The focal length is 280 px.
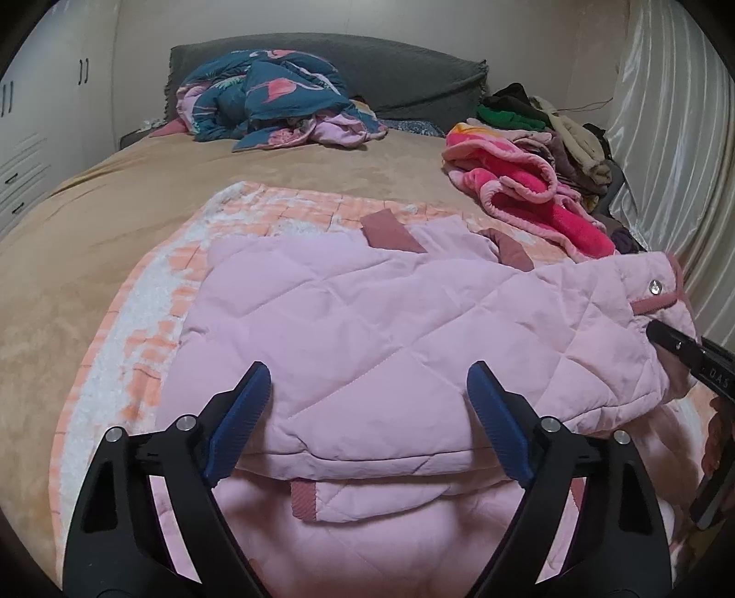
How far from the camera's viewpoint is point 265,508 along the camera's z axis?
0.109 meters

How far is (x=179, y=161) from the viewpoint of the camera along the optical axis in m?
0.667

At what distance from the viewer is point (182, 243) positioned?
0.320m

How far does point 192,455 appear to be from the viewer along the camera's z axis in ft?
0.180

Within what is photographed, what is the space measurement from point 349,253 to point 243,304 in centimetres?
8.4

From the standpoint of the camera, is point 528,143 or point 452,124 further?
point 452,124

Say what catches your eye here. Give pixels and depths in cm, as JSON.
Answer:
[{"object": "grey headboard", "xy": [413, 77], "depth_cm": 138.9}, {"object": "crumpled blue flamingo quilt", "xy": [275, 96], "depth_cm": 74.4}, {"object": "bright pink fleece", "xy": [528, 193], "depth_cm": 52.6}, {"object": "tan bedspread", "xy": [137, 183], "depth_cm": 51.7}, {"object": "orange-and-white checked blanket", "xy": [152, 294], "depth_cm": 24.4}, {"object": "pale pink quilted jacket", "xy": [367, 331], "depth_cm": 14.5}]

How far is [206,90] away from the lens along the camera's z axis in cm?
88.2

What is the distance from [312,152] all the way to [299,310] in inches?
29.85

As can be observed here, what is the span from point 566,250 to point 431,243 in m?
0.388

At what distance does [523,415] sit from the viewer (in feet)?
0.241

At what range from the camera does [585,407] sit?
0.108 metres

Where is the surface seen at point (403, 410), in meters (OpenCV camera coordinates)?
(0.016, 0.050, 0.114)

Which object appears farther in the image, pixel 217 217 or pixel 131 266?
pixel 217 217

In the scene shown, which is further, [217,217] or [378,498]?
[217,217]

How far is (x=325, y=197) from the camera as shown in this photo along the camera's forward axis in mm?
483

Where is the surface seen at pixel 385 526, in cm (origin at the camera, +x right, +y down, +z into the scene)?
(1.0, 12.4, 11.3)

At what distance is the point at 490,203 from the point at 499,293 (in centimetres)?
48.0
